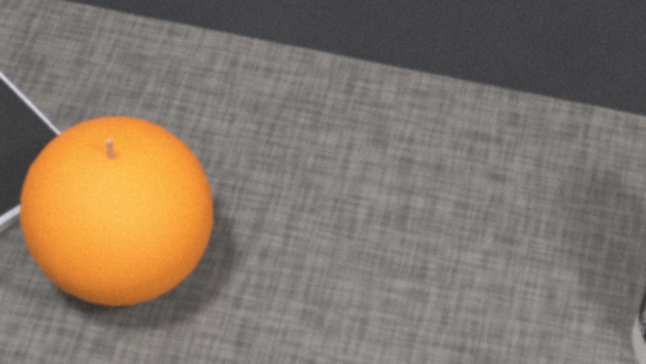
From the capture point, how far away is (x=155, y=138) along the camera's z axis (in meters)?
0.681

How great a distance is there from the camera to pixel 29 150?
74.9cm

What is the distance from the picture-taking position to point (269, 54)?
796mm

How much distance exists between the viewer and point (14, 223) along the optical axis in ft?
2.406

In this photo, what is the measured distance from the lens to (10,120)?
75.8 cm

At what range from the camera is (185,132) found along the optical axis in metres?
0.768

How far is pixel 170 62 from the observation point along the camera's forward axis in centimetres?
79.2

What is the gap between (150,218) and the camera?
664 millimetres

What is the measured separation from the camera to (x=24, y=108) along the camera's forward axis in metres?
0.762
